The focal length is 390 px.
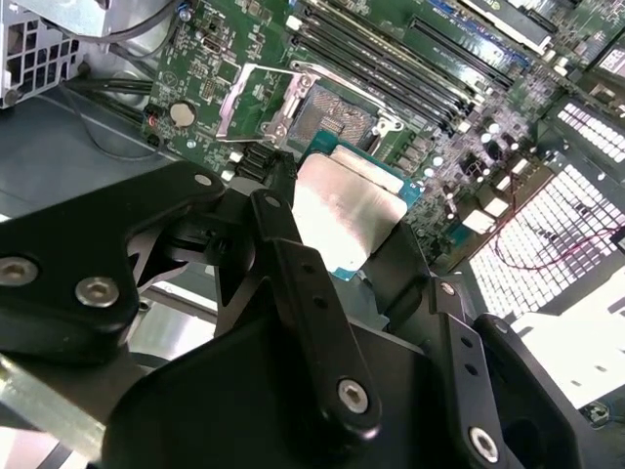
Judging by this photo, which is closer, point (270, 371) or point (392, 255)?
point (270, 371)

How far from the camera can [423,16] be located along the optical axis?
0.891 feet

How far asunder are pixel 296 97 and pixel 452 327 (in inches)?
9.78

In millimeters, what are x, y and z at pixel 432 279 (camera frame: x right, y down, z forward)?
(40, 16, 126)

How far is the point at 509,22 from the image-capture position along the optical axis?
211 millimetres

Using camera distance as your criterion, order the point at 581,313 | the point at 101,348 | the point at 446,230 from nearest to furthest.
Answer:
the point at 101,348 < the point at 581,313 < the point at 446,230

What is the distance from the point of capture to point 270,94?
31.2cm

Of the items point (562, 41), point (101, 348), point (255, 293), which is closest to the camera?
point (101, 348)

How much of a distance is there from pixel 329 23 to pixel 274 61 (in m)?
0.050

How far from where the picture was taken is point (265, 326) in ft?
0.261

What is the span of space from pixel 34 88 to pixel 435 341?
32.1cm

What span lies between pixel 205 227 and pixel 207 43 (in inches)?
8.91

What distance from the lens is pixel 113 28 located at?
0.228m

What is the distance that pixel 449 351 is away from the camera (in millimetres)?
89

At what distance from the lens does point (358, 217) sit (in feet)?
0.510

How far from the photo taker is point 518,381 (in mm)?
100

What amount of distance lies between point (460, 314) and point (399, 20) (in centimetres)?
23.9

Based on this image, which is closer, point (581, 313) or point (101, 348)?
point (101, 348)

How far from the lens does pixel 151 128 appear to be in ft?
1.097

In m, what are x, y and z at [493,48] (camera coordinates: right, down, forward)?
(0.133, -0.134, 0.280)

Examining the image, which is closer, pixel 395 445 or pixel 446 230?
pixel 395 445

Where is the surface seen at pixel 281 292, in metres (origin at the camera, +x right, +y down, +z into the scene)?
(-0.006, 0.013, 0.082)

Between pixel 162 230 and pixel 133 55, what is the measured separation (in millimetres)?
289
